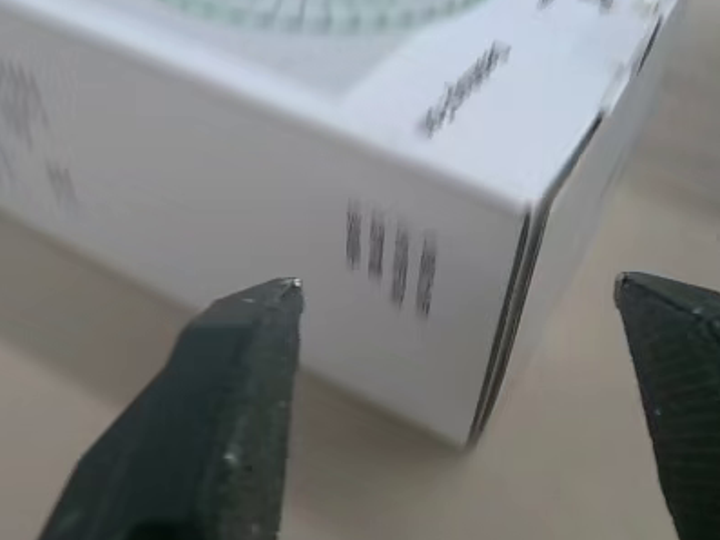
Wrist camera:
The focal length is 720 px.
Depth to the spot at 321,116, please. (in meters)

approximately 0.149 meters

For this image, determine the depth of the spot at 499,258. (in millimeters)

approximately 144 millimeters

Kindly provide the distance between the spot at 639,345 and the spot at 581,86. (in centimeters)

approximately 9.4 centimeters

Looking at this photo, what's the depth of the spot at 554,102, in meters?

approximately 0.160 meters

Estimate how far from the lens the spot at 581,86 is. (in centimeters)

approximately 16.5 centimeters

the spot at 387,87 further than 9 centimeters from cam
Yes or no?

yes

